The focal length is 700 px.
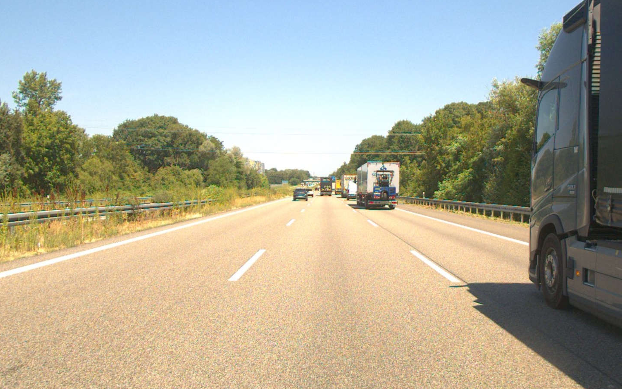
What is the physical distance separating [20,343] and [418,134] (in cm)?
6974

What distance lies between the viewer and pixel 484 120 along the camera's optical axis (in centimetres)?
5644

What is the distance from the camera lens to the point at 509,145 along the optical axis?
4760 cm

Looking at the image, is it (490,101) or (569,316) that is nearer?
(569,316)

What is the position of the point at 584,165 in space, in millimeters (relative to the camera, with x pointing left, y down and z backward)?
(-3259, -330, -8144)

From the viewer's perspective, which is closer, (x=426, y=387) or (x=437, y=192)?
(x=426, y=387)

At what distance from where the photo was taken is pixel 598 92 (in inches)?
313

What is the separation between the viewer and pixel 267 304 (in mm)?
9401

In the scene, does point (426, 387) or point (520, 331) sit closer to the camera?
point (426, 387)

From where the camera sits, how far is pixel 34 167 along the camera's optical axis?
74.1 m

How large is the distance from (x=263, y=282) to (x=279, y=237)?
33.7 ft

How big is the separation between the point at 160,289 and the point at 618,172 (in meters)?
6.67

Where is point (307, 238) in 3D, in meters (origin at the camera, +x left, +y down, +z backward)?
(0.09, 1.31, -21.73)

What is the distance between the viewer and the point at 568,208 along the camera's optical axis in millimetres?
8711

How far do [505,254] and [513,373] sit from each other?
448 inches

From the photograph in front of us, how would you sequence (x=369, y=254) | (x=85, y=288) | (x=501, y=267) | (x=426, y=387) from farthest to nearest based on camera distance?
1. (x=369, y=254)
2. (x=501, y=267)
3. (x=85, y=288)
4. (x=426, y=387)

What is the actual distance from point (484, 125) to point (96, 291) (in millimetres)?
49555

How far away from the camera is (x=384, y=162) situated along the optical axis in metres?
53.9

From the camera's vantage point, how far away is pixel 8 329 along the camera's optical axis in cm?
769

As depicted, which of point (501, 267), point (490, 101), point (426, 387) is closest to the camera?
point (426, 387)

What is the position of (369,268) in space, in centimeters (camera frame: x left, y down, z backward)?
(-116, 139, -1374)

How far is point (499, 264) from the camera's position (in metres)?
14.4

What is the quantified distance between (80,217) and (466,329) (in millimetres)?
16463
